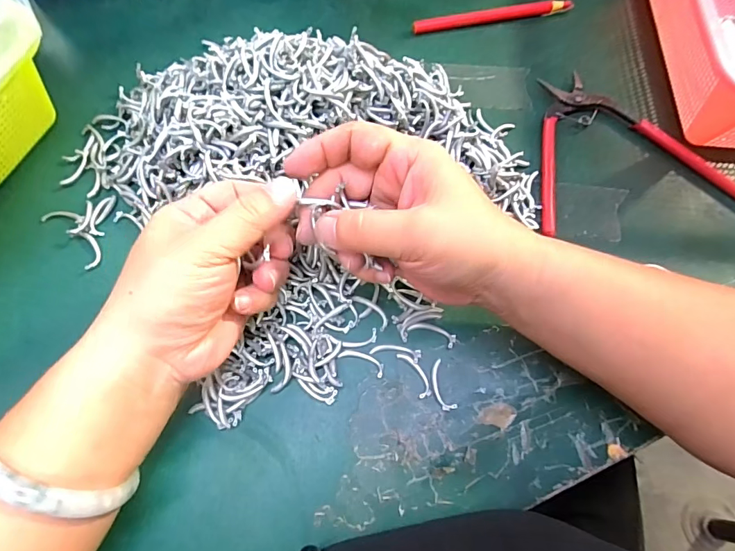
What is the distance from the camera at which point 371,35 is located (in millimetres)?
369

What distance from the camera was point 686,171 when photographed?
0.323m

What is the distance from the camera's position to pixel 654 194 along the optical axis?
1.037 feet

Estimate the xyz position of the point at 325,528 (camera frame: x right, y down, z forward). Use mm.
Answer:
(-23, 135, 230)

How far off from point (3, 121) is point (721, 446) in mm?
451

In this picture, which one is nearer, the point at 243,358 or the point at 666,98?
the point at 243,358

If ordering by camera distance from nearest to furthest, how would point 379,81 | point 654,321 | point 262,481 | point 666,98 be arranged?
point 654,321
point 262,481
point 379,81
point 666,98

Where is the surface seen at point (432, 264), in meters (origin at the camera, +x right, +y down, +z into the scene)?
(0.029, -0.005, 0.200)

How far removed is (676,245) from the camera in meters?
0.305

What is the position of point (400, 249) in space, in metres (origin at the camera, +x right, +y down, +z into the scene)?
(0.015, -0.012, 0.199)

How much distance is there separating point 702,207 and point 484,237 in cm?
21.6

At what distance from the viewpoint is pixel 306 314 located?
27.3 centimetres

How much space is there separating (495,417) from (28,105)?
0.365 m

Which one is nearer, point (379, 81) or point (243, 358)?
point (243, 358)

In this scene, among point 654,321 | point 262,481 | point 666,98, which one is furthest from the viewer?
point 666,98

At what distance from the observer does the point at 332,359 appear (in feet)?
0.858

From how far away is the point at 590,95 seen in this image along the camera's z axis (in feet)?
1.106

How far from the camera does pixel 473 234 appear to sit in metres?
0.200

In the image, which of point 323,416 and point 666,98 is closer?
point 323,416

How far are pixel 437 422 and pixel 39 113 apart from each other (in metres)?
0.343

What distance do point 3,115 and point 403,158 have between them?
0.264 meters

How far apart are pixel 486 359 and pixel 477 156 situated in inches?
5.50

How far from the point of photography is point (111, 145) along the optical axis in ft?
1.038
